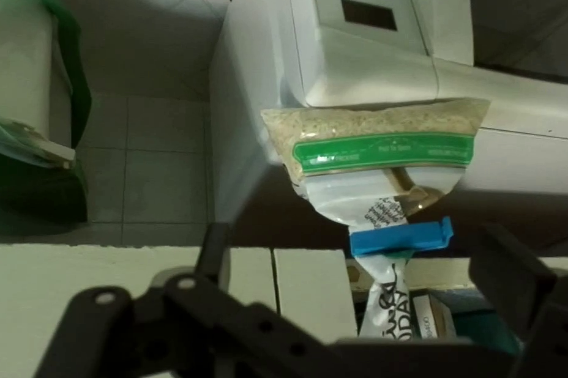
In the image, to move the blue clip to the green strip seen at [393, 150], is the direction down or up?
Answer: Up
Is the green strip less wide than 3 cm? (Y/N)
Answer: Y
